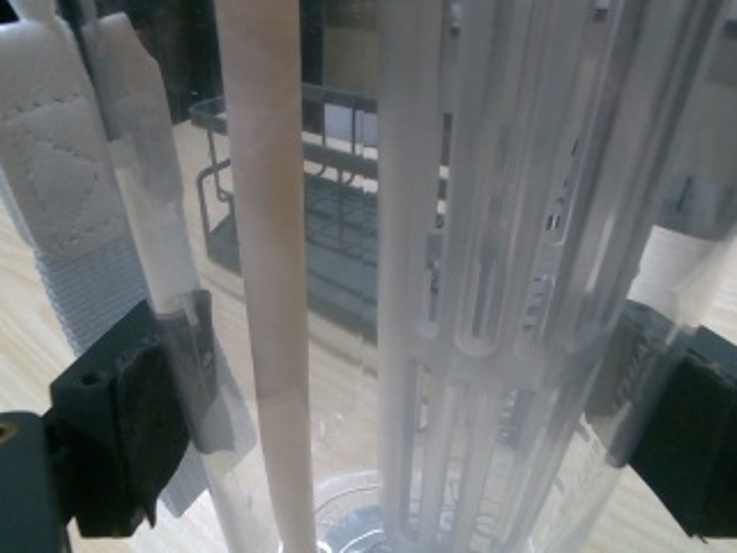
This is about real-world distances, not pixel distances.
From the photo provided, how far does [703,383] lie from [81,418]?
0.273 feet

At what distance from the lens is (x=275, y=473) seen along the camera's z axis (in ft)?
0.261

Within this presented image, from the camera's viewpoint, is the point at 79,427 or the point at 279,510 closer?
the point at 79,427

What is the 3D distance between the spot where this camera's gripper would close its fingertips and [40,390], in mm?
218

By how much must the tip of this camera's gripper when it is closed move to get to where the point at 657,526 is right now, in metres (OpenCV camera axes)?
(0.107, 0.090, 0.084)

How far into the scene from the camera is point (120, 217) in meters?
0.085

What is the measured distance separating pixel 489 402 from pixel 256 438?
0.117 ft

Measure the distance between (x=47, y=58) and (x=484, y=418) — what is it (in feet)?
0.271

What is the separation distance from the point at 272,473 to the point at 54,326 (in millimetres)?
260

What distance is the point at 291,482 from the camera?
80 mm

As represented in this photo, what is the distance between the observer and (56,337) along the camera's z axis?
0.893 ft

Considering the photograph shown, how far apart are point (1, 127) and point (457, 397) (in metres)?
0.076

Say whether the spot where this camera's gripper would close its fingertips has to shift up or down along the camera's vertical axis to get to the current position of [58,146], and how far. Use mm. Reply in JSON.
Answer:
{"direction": "up", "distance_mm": 27}

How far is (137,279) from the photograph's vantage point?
0.299ft

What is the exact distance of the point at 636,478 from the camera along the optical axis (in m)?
0.213

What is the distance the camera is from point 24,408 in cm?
23.5

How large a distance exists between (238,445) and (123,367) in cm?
2.4

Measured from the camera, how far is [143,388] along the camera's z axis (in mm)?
70

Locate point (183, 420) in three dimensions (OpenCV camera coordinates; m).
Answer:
(-0.031, 0.024, 0.083)

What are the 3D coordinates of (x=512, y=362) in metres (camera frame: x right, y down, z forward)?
(0.020, 0.012, 0.069)

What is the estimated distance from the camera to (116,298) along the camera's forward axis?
9.0cm

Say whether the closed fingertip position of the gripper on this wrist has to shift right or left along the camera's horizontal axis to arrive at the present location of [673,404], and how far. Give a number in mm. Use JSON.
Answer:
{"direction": "right", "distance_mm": 41}

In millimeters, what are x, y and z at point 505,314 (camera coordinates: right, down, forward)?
(18, 5, 66)
